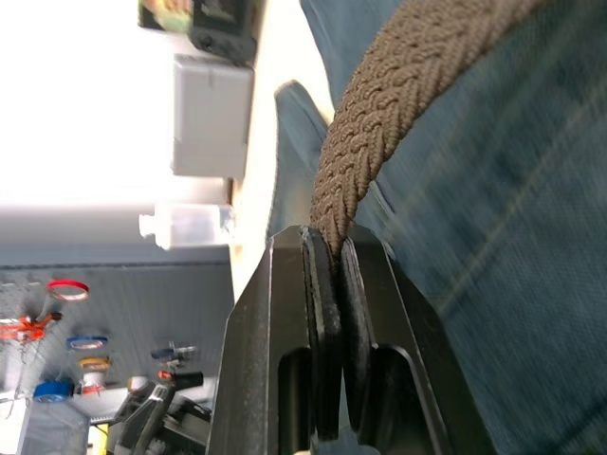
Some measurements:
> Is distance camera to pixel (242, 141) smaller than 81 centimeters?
Yes.
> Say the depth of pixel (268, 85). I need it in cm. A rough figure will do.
The camera is 49 centimeters from pixel (268, 85).
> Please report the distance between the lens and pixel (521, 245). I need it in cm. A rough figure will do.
12 centimeters.
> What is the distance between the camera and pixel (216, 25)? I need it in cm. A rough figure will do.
Pixel (216, 25) sits about 52 centimeters away.
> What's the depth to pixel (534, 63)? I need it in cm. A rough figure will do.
Depth: 12 centimeters.
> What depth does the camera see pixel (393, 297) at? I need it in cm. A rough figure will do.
6 centimeters, roughly.
